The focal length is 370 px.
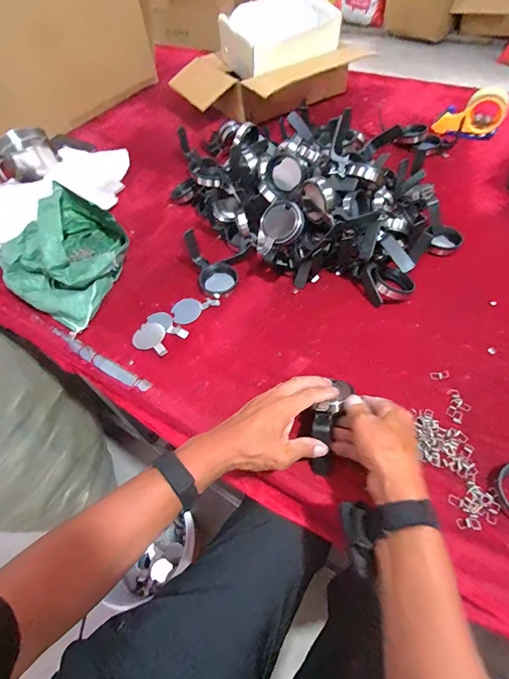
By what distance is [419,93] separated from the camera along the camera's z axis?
1.20m

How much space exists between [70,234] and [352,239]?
0.59m

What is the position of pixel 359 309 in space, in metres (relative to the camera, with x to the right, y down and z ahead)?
(0.184, -0.052, 0.650)

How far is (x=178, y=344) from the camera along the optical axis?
0.64 metres

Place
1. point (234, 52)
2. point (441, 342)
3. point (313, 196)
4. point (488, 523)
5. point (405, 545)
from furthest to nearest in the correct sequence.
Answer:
1. point (234, 52)
2. point (313, 196)
3. point (441, 342)
4. point (488, 523)
5. point (405, 545)

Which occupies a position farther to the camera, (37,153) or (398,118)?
(398,118)

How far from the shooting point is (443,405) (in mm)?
533

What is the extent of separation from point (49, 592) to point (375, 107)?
135.0cm

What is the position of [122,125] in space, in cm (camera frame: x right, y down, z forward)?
(-41.7, -67.5, 117.0)

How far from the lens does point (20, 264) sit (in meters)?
0.72

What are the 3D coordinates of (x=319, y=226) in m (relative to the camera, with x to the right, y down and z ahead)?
(0.112, -0.195, 0.636)

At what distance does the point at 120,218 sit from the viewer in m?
0.88

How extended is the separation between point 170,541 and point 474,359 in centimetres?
87.8

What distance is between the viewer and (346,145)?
696 millimetres

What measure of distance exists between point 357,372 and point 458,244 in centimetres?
35.0

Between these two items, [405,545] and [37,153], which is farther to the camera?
[37,153]

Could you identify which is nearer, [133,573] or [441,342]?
[441,342]

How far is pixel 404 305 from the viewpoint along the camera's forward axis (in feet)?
2.10

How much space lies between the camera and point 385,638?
0.31 meters

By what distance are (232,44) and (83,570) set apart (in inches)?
51.28

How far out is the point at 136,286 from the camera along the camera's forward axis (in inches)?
29.30

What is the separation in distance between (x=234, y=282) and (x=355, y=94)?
0.89m

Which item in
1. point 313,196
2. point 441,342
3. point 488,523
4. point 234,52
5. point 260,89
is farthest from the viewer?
point 234,52
